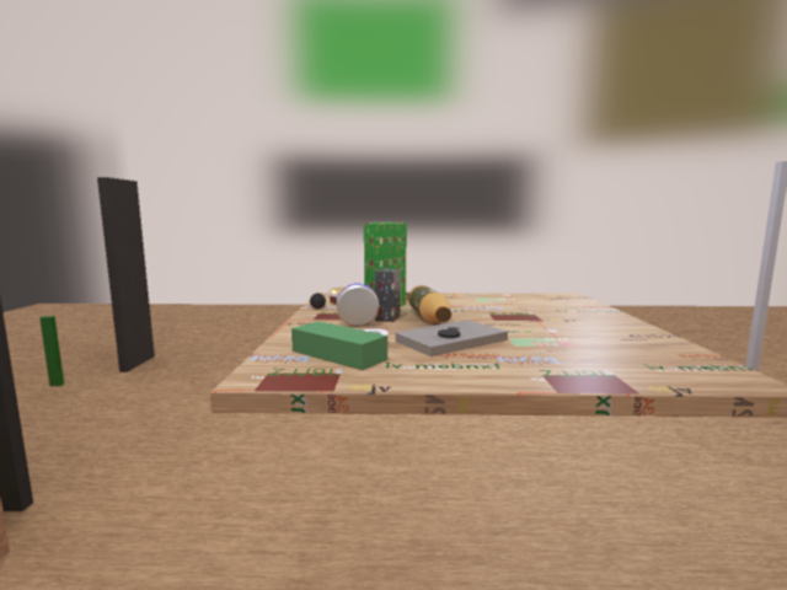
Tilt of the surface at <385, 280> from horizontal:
90 degrees
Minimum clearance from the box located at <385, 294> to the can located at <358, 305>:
1.2cm
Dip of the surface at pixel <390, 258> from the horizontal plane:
90 degrees
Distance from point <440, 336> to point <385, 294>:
20.8cm
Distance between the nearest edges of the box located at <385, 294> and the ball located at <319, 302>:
15.1cm
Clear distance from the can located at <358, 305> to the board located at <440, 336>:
10.9cm
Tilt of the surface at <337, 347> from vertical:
0 degrees
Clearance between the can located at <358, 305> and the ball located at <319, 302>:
13.8cm
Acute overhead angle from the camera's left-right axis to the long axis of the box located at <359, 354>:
37 degrees
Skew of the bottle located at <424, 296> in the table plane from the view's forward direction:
11 degrees
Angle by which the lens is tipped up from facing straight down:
80 degrees
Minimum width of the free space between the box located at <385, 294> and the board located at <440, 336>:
12.1cm
